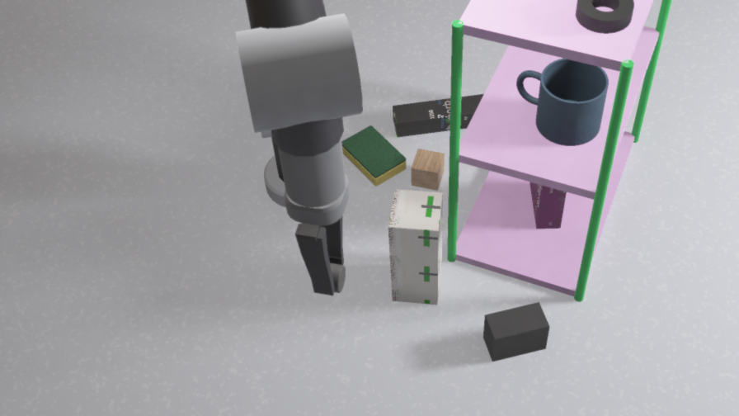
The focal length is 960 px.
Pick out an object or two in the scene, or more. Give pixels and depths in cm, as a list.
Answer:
- sponge (374,155): 161.3 cm
- mug (563,114): 127.1 cm
- block (427,169): 156.3 cm

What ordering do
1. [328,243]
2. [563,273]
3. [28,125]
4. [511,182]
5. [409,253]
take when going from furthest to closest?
[28,125] > [511,182] > [563,273] > [409,253] > [328,243]

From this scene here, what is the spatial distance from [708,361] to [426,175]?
1.697 feet

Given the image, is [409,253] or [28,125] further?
[28,125]

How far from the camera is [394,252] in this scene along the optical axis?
136.1cm

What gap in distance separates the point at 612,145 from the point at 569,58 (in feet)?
0.442

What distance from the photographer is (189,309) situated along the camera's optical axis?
4.809 feet

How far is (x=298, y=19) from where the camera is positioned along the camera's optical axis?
0.812 m

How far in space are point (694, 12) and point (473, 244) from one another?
0.722 metres

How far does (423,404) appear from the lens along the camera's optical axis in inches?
52.91

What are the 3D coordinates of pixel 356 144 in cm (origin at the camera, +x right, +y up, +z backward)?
(-2.2, 10.7, -163.1)

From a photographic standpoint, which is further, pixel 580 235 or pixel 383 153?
pixel 383 153

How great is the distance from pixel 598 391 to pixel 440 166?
0.448 meters

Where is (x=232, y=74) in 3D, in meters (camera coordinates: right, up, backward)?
(-0.256, 0.250, -1.800)

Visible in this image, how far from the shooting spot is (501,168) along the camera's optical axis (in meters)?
1.300

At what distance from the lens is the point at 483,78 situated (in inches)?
69.22

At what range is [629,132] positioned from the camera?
163.4 cm

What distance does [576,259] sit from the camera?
1.471 meters
